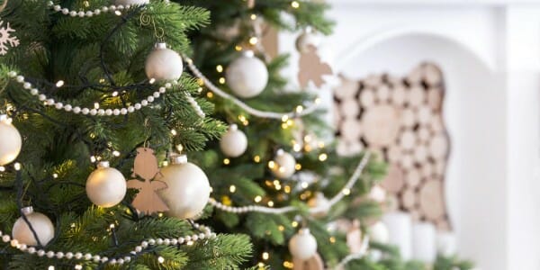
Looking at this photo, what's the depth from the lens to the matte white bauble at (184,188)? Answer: around 1.5 m
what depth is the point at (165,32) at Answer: around 1.5 m
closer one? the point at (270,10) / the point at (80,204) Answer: the point at (80,204)
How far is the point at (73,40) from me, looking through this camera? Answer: around 1.6 m
